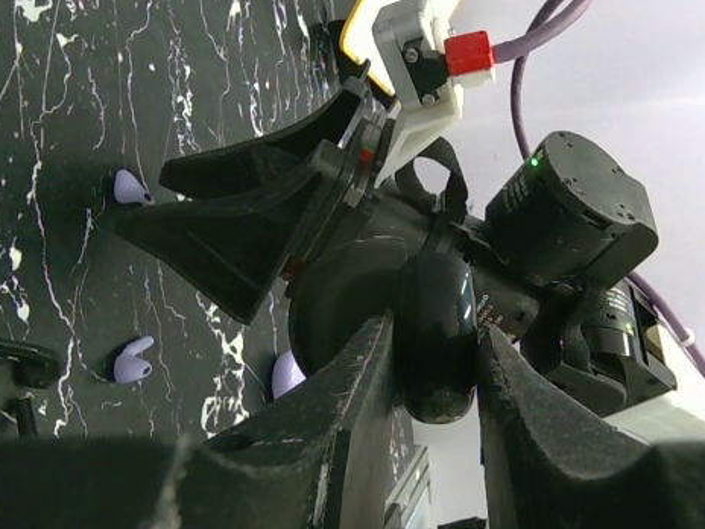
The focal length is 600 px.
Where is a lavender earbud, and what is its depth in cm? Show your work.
Pixel: (134, 368)
Edge pixels: (133, 341), (133, 382)
Apparent size = 382 - 341 = 41 px
Actual size ≈ 2.1 cm
Depth = focal length * actual size / apparent size = 600 * 2.1 / 41 = 30.7 cm
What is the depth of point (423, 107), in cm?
25.4
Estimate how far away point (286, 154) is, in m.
0.31
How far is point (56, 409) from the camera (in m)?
0.25
